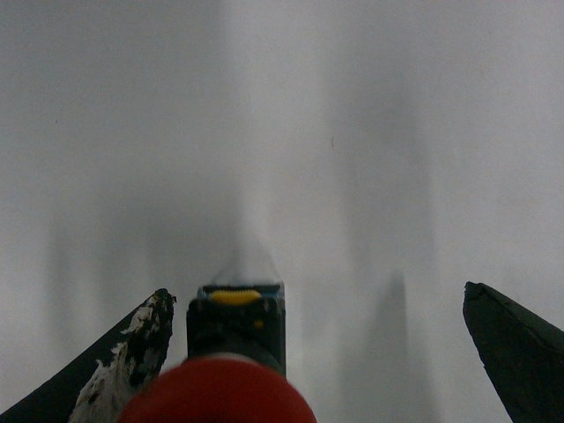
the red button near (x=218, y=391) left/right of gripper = left
